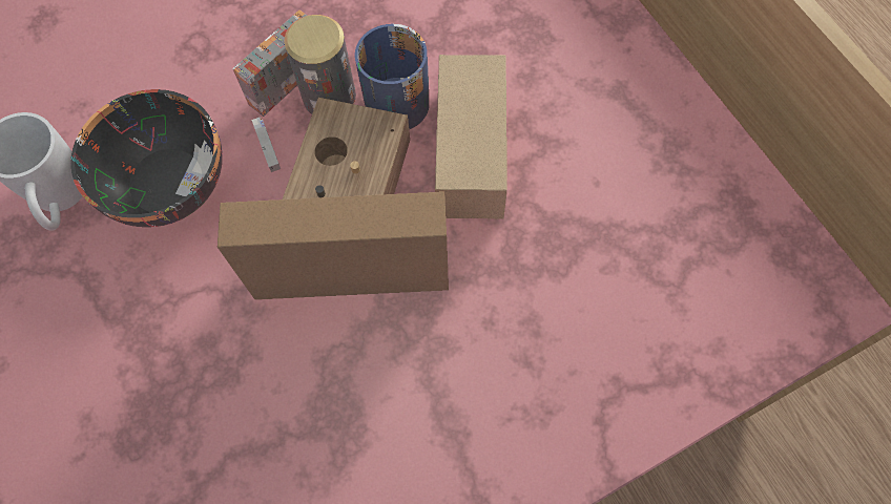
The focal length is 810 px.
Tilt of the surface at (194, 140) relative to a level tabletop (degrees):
47
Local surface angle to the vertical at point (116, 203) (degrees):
39
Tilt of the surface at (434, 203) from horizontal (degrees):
0
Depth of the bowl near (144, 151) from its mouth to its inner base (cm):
7.0
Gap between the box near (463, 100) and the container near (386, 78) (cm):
1.2
